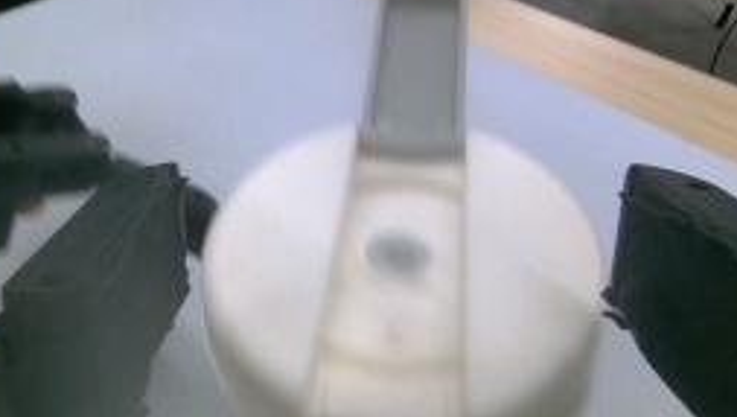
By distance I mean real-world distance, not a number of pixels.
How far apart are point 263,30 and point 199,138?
0.371 ft

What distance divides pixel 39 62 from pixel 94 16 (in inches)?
2.40

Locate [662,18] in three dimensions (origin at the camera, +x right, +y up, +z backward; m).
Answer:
(0.785, 0.508, -1.688)

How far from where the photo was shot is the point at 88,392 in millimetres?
67

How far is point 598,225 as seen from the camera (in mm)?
288

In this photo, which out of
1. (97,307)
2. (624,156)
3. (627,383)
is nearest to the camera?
(97,307)

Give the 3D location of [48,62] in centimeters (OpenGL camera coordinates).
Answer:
(-20.0, 9.1, -38.1)

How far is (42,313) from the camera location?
0.064m

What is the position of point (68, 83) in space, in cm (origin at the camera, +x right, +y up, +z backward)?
(-17.8, 7.4, -36.4)

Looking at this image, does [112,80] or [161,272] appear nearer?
[161,272]

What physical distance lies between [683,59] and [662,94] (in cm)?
133.4

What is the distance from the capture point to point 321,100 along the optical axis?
1.153 feet

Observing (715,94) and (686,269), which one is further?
(715,94)

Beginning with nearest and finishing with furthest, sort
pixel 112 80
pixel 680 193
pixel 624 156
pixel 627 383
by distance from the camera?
pixel 680 193 < pixel 627 383 < pixel 624 156 < pixel 112 80

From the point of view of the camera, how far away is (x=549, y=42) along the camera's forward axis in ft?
1.418

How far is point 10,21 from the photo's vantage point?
0.415m

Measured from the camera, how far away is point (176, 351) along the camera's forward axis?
240 millimetres

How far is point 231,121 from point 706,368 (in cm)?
29.1

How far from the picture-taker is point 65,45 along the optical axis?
39.6 centimetres

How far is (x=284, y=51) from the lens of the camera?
1.276ft

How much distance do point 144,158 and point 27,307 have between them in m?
0.269

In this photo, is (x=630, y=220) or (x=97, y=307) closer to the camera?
(x=97, y=307)

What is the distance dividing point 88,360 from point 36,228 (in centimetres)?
24.8
